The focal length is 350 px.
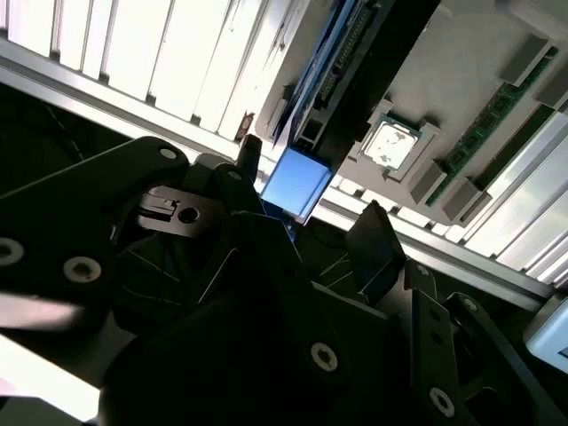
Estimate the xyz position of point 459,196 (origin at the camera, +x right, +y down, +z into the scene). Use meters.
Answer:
(0.153, -0.013, 0.303)

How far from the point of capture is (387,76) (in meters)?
0.13

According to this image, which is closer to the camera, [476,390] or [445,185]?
[476,390]

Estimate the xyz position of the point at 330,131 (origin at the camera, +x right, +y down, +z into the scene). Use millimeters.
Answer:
(19, -31, 138)

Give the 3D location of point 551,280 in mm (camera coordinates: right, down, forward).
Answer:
(283, 73, 365)

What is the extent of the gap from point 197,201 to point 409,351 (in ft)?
0.22

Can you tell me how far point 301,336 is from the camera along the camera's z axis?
0.07 meters

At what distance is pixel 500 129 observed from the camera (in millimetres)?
280

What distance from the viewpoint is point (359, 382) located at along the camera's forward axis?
7.1cm

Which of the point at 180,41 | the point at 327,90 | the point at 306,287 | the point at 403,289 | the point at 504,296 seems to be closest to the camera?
the point at 306,287

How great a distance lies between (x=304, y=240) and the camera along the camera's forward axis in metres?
1.39

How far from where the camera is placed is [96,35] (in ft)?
0.88

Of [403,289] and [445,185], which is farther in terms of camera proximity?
[445,185]

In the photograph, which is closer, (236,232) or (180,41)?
(236,232)

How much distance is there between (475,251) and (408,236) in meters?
0.07

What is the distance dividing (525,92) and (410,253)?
17.5cm

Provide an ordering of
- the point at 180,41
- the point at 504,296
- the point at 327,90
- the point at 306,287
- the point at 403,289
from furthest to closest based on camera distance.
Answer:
the point at 504,296 > the point at 180,41 > the point at 327,90 > the point at 403,289 > the point at 306,287

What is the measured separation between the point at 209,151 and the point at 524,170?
11.01 inches

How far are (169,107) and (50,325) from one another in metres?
0.27

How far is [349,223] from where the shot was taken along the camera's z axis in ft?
1.12

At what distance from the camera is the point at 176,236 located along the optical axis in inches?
4.09

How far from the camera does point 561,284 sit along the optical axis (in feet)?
1.20

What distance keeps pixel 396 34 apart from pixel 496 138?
0.702ft
